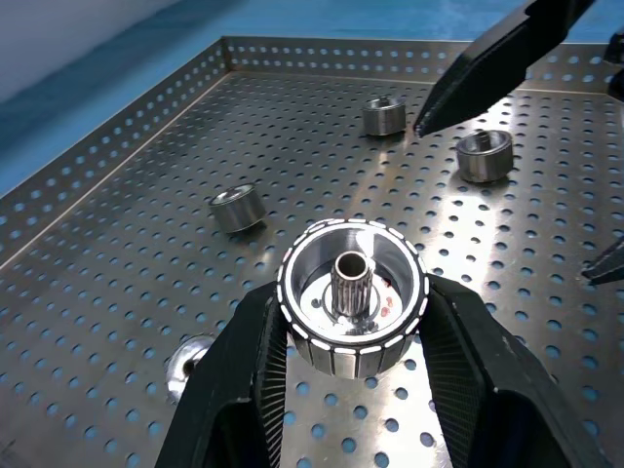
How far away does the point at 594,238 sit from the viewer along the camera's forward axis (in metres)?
0.224

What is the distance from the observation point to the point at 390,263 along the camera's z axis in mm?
101

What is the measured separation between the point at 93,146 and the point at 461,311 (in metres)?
0.354

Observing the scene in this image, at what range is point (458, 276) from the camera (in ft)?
0.725

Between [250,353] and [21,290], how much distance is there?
0.271 metres

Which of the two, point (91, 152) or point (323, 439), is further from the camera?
point (91, 152)

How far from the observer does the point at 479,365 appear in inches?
2.61

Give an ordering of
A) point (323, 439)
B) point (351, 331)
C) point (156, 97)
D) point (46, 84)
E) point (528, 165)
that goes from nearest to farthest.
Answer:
point (351, 331) → point (323, 439) → point (528, 165) → point (156, 97) → point (46, 84)

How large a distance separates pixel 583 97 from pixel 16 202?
0.474 meters

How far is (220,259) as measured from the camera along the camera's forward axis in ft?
0.838

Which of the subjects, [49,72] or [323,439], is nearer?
[323,439]

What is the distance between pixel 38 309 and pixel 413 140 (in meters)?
0.298

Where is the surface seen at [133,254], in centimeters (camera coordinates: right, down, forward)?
(-12.7, 1.2, 26.9)

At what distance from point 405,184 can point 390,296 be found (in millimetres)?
194

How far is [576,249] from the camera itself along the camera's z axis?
0.726 feet

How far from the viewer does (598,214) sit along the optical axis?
0.235m

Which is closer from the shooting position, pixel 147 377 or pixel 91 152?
pixel 147 377

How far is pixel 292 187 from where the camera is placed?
11.64 inches

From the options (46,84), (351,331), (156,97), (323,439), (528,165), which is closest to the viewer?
(351,331)

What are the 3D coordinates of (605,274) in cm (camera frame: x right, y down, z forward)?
(10.5, 1.3, 13.5)

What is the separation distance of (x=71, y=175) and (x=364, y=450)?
1.023 feet

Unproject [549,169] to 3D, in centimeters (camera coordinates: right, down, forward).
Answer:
(16.7, -4.9, 26.8)

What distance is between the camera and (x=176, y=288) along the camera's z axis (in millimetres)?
245
